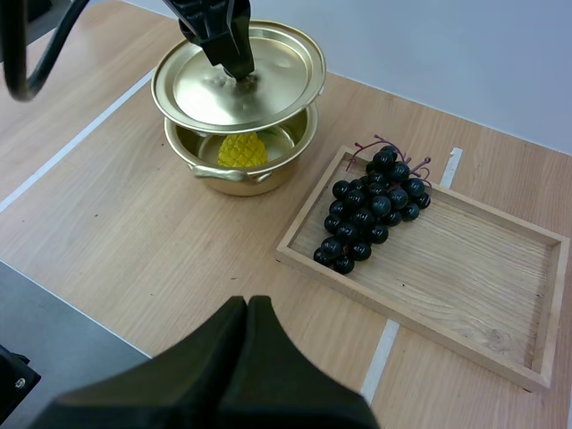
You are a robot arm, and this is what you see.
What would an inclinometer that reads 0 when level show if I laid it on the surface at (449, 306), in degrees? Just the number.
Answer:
0
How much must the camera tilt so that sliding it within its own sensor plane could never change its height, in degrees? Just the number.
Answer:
31
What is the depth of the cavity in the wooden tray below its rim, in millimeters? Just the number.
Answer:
16
